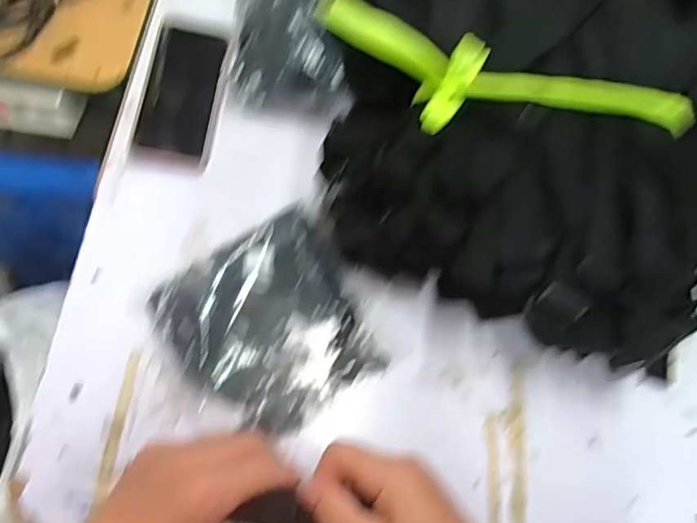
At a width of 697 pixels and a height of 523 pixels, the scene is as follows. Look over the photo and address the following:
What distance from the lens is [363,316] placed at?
0.47m

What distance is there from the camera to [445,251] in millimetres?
408

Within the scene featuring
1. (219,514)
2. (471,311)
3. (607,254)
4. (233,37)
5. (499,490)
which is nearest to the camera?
(219,514)

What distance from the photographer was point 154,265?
472mm

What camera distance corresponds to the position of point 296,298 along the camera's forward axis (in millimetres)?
465

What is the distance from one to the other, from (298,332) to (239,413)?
8.6cm

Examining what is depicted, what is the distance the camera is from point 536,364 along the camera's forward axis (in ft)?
1.51

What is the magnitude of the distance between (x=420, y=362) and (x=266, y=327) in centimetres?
14.0

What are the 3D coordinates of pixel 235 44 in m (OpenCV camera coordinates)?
(-0.119, -0.225, 0.535)

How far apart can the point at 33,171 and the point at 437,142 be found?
0.63m

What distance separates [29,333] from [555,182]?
52.7 centimetres

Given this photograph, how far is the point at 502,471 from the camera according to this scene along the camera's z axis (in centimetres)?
43.5

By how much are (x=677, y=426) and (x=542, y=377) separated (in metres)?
0.12

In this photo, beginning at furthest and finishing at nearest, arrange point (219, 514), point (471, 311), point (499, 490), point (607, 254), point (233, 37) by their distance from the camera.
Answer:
point (233, 37) > point (471, 311) > point (499, 490) > point (607, 254) > point (219, 514)

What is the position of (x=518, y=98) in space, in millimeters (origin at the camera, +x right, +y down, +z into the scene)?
(123, -118, 387)

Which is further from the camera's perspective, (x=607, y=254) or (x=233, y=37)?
(x=233, y=37)

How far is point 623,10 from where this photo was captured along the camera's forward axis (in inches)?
17.43

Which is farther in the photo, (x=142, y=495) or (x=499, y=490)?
(x=499, y=490)

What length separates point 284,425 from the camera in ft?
1.41

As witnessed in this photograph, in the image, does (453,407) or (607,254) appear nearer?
(607,254)

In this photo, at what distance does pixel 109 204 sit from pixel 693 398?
1.837 ft

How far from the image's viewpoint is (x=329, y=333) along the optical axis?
0.46 metres

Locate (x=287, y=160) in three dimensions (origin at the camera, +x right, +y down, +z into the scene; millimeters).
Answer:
(-62, -100, 512)
